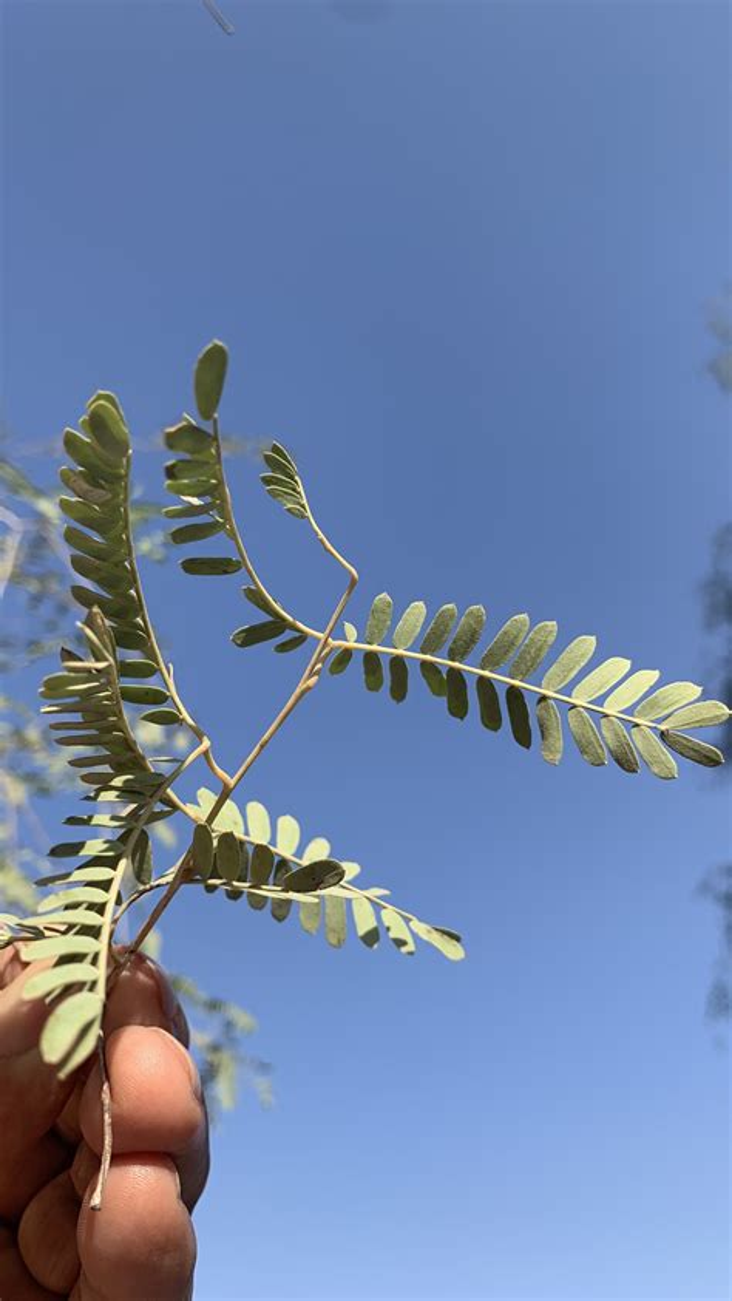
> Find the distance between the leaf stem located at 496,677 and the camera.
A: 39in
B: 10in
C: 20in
B
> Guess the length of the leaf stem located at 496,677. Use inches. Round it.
2in.
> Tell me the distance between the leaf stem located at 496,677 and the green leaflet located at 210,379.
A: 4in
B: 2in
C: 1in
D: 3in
D
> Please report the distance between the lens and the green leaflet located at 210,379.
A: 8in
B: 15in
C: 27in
A
